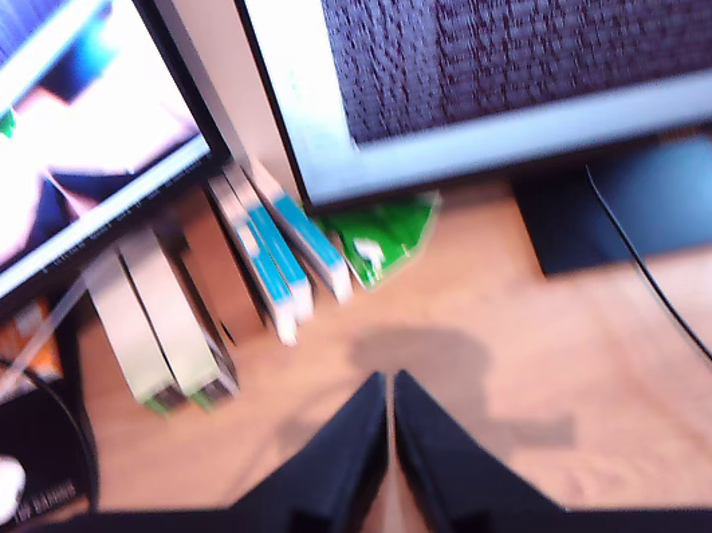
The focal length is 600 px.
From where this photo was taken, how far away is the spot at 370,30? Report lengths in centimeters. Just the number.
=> 34.0
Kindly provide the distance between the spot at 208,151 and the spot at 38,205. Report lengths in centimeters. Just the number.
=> 12.2
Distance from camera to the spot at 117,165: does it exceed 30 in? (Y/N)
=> N.
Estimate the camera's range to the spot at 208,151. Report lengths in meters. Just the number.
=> 0.464
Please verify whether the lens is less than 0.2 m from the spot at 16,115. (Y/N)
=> N.
